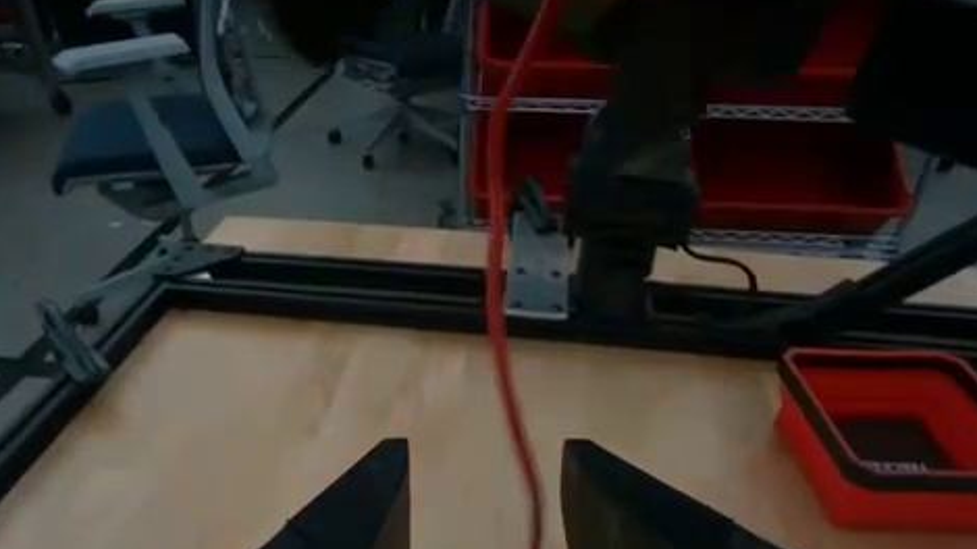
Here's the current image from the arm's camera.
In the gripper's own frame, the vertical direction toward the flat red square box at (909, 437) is down.
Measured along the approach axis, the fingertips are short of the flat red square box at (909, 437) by 284 mm.
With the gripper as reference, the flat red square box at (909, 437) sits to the right.
